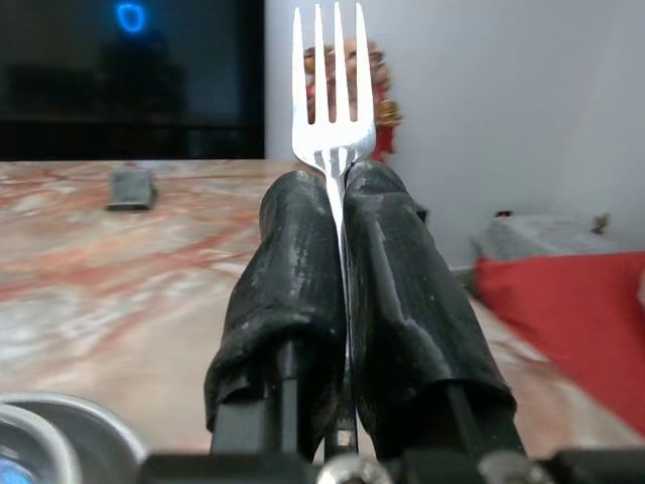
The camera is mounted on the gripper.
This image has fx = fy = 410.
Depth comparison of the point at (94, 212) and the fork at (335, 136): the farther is the point at (94, 212).
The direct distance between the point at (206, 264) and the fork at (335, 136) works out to thirty-four centimetres.
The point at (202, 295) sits thirty-seven centimetres from the camera.
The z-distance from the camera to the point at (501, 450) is six centimetres.
